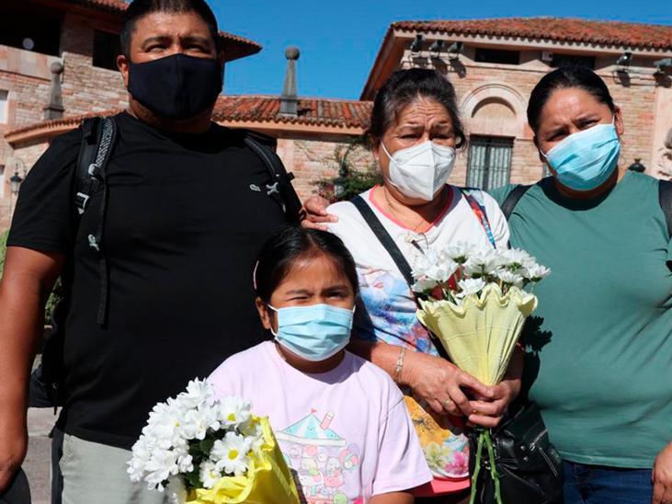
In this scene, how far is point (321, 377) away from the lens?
200 centimetres

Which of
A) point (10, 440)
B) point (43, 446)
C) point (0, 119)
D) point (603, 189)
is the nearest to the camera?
point (10, 440)

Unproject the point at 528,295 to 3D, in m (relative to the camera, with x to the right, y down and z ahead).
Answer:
(0.52, 0.12, 1.96)

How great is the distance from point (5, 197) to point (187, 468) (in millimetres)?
24067

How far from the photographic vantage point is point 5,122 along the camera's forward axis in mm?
22992

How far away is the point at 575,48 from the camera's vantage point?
1971 cm

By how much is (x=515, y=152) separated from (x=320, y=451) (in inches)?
748

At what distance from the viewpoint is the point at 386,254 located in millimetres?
2165

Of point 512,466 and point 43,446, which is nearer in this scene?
point 512,466

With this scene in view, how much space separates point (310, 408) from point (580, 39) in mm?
19784

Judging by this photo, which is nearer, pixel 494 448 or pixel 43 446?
pixel 494 448

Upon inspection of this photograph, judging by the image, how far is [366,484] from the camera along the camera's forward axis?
1924 millimetres

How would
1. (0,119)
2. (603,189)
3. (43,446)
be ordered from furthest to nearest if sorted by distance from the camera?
(0,119), (43,446), (603,189)

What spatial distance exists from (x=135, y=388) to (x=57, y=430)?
323mm

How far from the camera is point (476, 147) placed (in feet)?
66.0

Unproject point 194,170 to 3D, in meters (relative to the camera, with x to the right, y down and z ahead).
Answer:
(-0.41, -0.24, 2.03)

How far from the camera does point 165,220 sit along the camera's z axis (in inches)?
75.7

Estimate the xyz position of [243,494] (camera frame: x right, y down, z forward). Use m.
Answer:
(-0.20, 0.51, 1.49)

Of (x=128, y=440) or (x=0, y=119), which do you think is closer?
(x=128, y=440)

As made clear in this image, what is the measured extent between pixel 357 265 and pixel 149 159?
693 millimetres

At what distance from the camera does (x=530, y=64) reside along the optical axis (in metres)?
19.9

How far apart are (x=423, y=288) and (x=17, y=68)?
2458cm

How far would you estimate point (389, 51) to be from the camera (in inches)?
810
